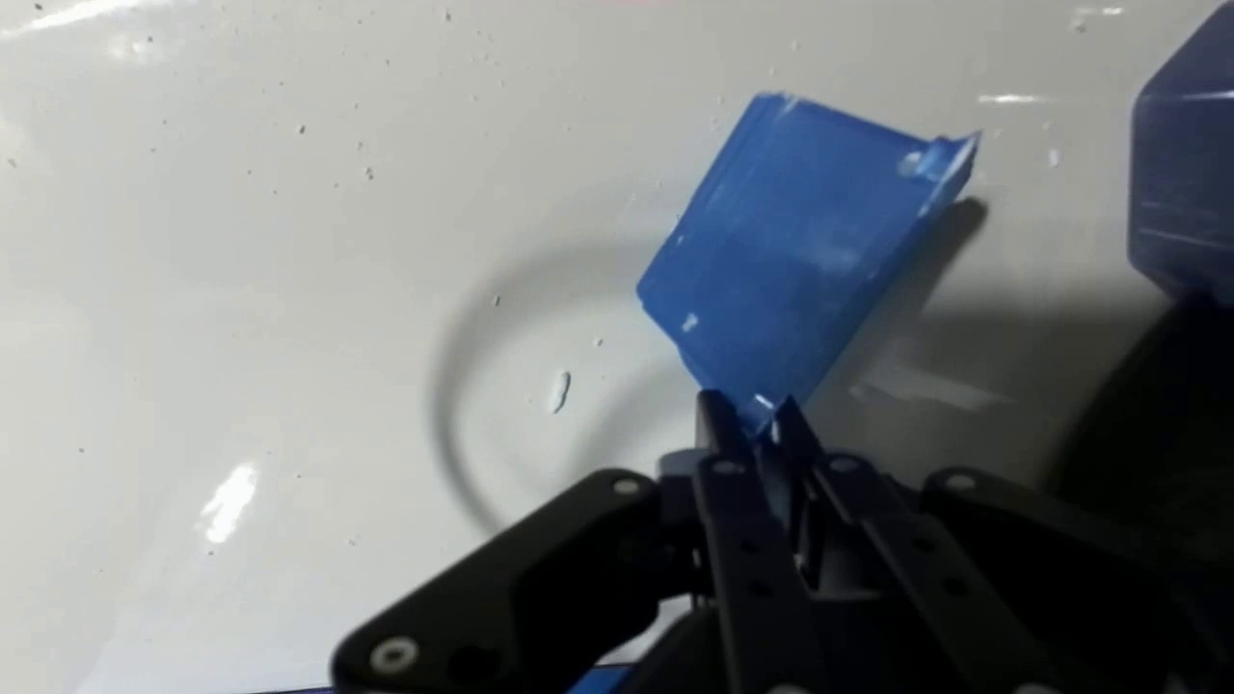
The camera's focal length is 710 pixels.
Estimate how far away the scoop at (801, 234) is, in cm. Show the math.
Actual size: about 5.1 cm
Edge pixels: (709, 167), (884, 294)
Size in pixels = sqrt((884 - 709)^2 + (294 - 167)^2) = 216 px
Depth = focal length * actual size / size in pixels = 710 * 5.1 / 216 = 16.8 cm
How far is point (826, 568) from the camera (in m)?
0.126
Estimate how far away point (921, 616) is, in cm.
8.5
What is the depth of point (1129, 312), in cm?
22.2
